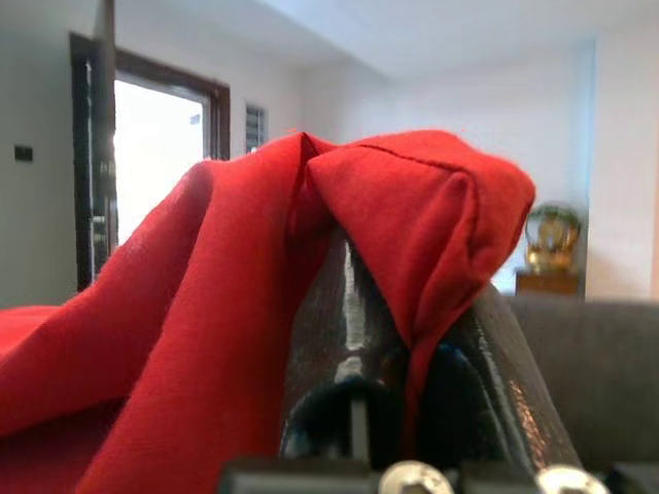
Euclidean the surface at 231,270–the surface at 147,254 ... 0.023 m
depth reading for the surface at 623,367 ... 0.514 m
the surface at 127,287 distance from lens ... 0.087 m
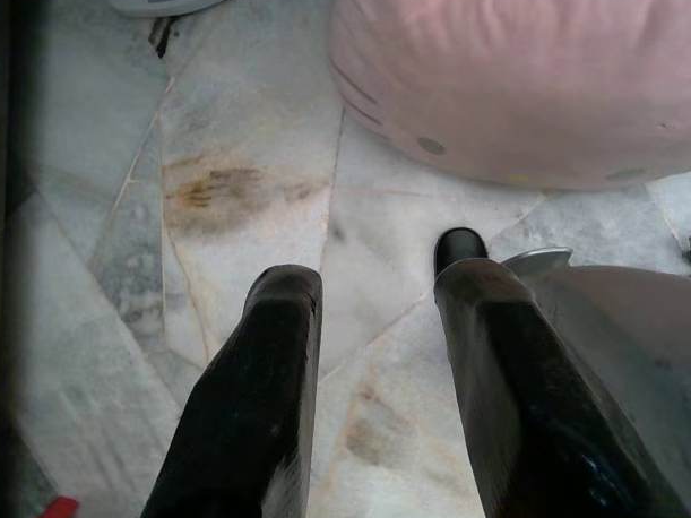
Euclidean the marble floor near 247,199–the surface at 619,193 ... 0.494 m
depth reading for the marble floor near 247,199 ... 0.658 m
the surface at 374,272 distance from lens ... 0.635 m
